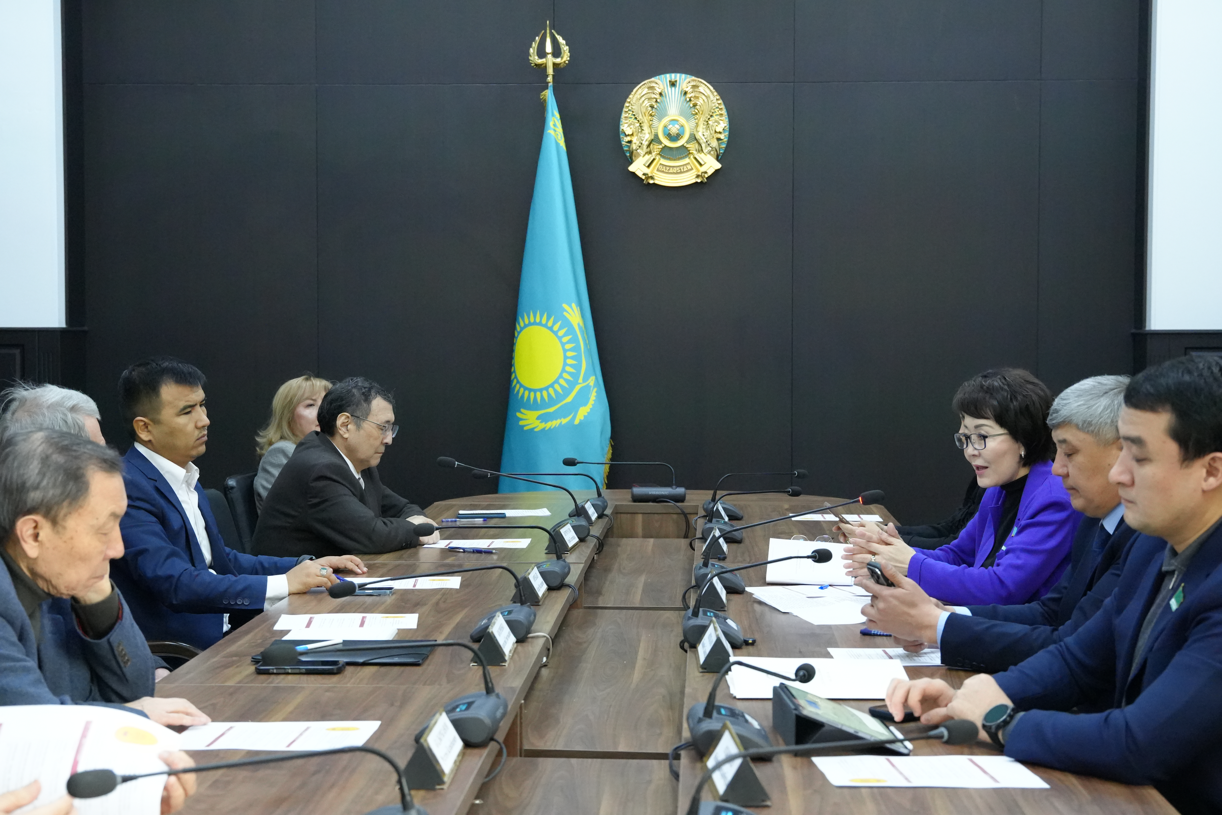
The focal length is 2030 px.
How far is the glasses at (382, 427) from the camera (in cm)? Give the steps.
Edges: (350, 414), (398, 434)
Actual size ~ 15.2 cm
Size in the image = sqrt((398 - 350)**2 + (434 - 414)**2) = 52 px
Distance from the camera = focal length * actual size / size in the image = 2030 * 15.2 / 52 = 593.4 cm
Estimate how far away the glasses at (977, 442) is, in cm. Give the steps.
Edges: (953, 434), (1009, 434)
Actual size ~ 13.7 cm
Size in the image = 1009 - 953 = 56 px
Distance from the camera = focal length * actual size / size in the image = 2030 * 13.7 / 56 = 496.6 cm
